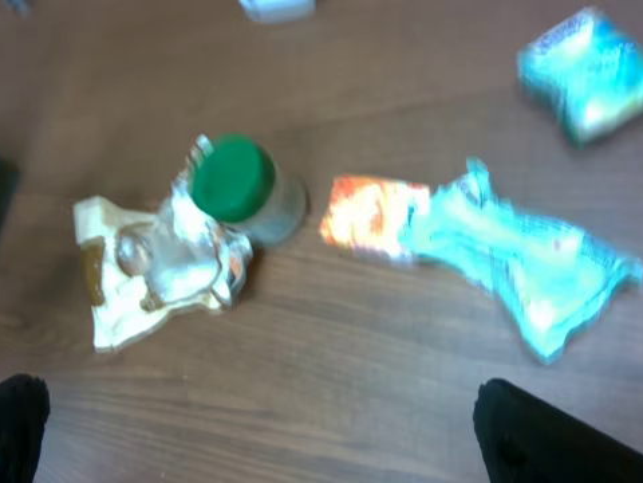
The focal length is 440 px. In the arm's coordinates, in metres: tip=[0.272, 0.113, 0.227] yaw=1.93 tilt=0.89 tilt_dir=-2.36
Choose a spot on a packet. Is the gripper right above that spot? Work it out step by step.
Packet: at (587, 69)
Spot straight below the gripper: (432, 402)
Error right in the image ≈ 0.123 m
Error up in the image ≈ 0.194 m
Image right, in the arm's axes = (cos(yaw), sin(yaw)) = (cos(1.93), sin(1.93)) = (-0.352, 0.936)
Image up, in the arm's axes = (-sin(yaw), cos(yaw)) = (-0.936, -0.352)
Move = error right * image right + error up * image up = 0.123 * (-0.352, 0.936) + 0.194 * (-0.936, -0.352) = (-0.225, 0.047) m
Target = tip + move = (0.272, 0.113) + (-0.225, 0.047) = (0.047, 0.160) m
Distance to move = sqrt((-0.225)^2 + 0.047^2) = 0.230 m
Lined up (within 0.02 m)? 0.230 >= 0.02, so no
